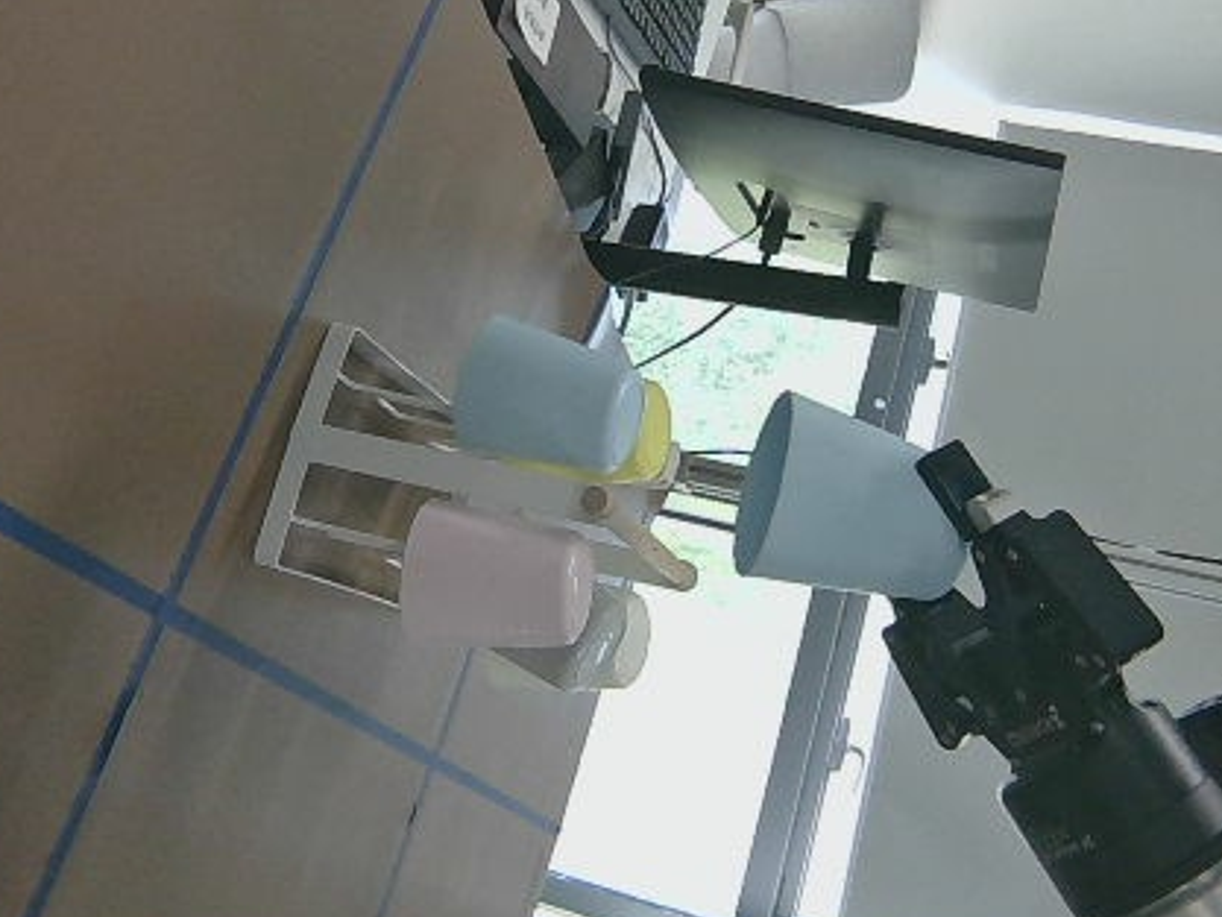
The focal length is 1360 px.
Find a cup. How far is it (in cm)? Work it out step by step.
Location: (836, 511)
Opposite edges: (746, 480), (937, 511)
Size in the image = √((937 − 746)² + (511 − 480)²) = 193 px
True size ≈ 8.6 cm
Distance from the camera = focal length × true size / size in the image = 1360 × 8.6 / 193 = 60.6 cm
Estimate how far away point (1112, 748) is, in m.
0.529
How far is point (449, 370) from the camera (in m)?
0.879
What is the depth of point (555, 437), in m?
0.698
